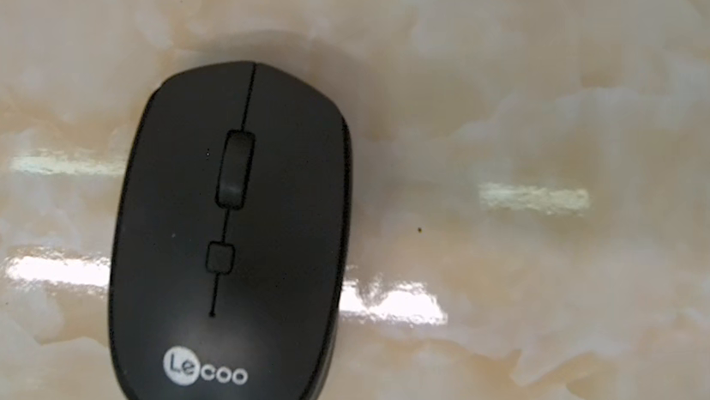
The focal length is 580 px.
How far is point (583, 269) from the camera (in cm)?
15.6
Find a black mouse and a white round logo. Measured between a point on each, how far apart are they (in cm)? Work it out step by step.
Black mouse: at (230, 234), depth ≈ 13.4 cm
White round logo: at (184, 366), depth ≈ 13.7 cm
Offset in the image plane ≈ 3.2 cm
Depth offset = 13.7 - 13.4 = 0.3 cm
Total distance = √(offset in the image plane² + depth offset²) = √(3.2² + 0.3²) = 3.2 cm
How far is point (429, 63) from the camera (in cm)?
14.9
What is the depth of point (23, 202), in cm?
16.6
